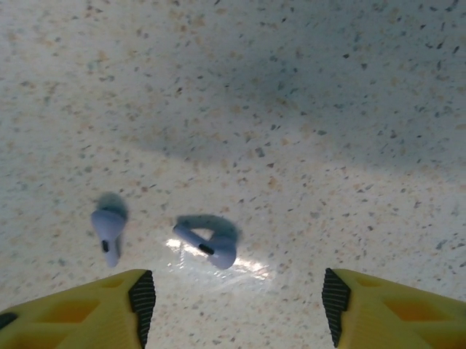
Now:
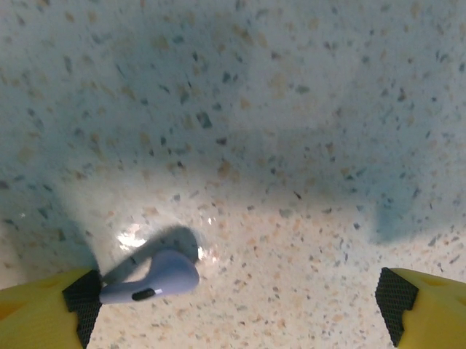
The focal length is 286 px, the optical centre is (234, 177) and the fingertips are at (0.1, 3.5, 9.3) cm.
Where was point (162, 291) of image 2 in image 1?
[217, 257]
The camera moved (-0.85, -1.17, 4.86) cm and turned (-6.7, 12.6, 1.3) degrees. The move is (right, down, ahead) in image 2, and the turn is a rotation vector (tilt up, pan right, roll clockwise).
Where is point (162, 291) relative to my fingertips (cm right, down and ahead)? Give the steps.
In image 1: (217, 257)
Lens distortion: small
Without the rotation = (217, 257) rotated by (6.7, -12.6, -1.3) degrees = (155, 225)
Parallax in y = 225 - 291 = -66 px
Pixels from centre = 225 - 177 = 48 px
Depth = (focal length * move down - pixels from centre * move ahead) / parallax = (286 * (-1.17) - 48 * 4.86) / (-66) = (-334.62 - 233.28) / (-66) = -567.9 / (-66) = 8.6 cm
Right of the camera = (x - centre x) * depth / focal length = (162 - 234) * 8.6 / 286 = -2.2 cm
Down from the camera = (y - centre y) * depth / focal length = (291 - 177) * 8.6 / 286 = 3.4 cm
Offset = (right, down, depth) - fingertips = (-2.2, 3.4, 8.6) - (0.1, 3.5, 9.3) = (-2.3, -0.1, -0.7) cm
Is that point where the fingertips would close? maybe
